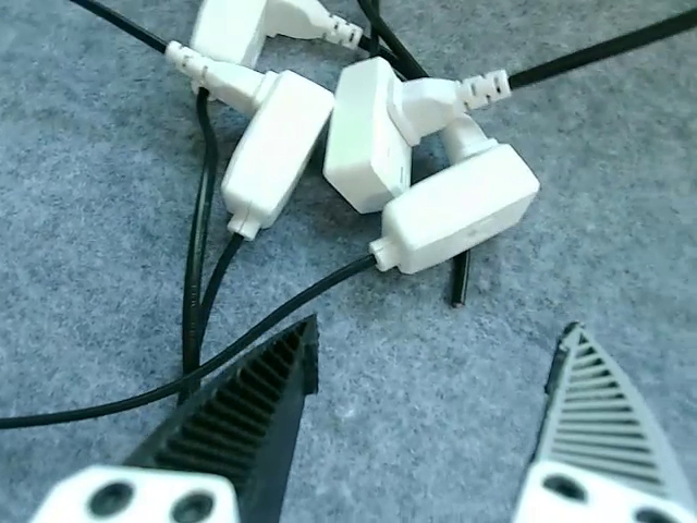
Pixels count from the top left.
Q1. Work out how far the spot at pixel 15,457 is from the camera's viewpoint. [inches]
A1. The spot at pixel 15,457 sits about 6.0 inches away.

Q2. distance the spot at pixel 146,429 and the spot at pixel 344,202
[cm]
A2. Around 10.3 centimetres, point to point.

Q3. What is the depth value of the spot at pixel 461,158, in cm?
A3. About 16.2 centimetres.

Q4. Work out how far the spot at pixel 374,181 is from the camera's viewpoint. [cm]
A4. I'd say 15.7 centimetres.

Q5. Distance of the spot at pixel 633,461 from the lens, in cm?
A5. Somewhere near 7.8 centimetres.

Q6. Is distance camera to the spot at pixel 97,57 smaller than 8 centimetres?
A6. nope

